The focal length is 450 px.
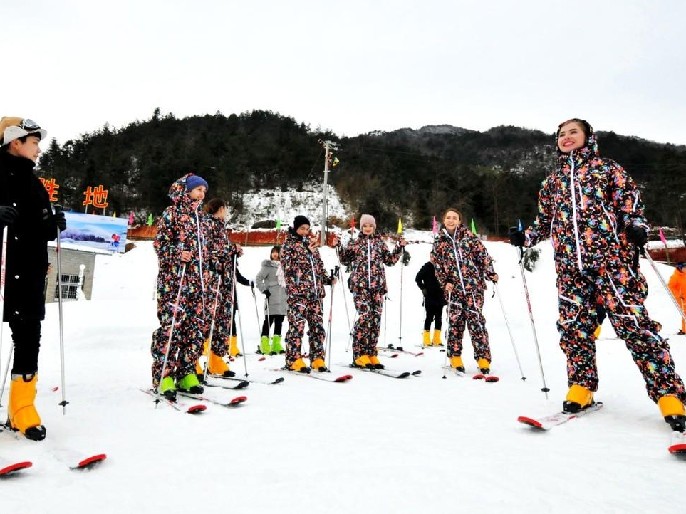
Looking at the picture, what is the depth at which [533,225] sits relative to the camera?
3.62m

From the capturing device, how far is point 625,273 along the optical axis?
2.90 m

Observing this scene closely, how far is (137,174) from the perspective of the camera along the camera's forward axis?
179 feet

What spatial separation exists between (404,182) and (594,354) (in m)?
53.9

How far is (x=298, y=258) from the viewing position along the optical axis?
5.67 m

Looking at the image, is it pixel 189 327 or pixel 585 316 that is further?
pixel 189 327

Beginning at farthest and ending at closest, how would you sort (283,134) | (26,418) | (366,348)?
(283,134) → (366,348) → (26,418)

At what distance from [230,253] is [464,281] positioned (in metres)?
2.83

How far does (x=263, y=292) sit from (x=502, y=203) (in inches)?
1646

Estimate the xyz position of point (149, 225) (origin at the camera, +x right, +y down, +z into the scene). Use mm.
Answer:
(-14744, -2407, 33773)

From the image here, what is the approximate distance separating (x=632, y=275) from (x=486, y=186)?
47669mm

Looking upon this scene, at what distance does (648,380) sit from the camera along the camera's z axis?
2.80 metres

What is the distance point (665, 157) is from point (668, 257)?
22.6 m

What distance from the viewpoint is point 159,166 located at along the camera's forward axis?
169ft

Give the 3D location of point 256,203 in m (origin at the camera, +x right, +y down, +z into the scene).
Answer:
(-10.25, -6.28, 52.94)

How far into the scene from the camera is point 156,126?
242 ft

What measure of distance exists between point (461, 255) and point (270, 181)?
2057 inches

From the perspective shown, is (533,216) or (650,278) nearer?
(650,278)

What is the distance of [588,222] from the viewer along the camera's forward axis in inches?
119

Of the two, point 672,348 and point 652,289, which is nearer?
point 672,348

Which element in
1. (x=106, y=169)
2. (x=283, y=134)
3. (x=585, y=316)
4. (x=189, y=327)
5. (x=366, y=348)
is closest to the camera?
(x=585, y=316)

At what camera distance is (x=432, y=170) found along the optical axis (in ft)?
188

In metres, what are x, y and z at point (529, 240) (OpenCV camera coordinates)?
(1.44, -0.12, 3.50)
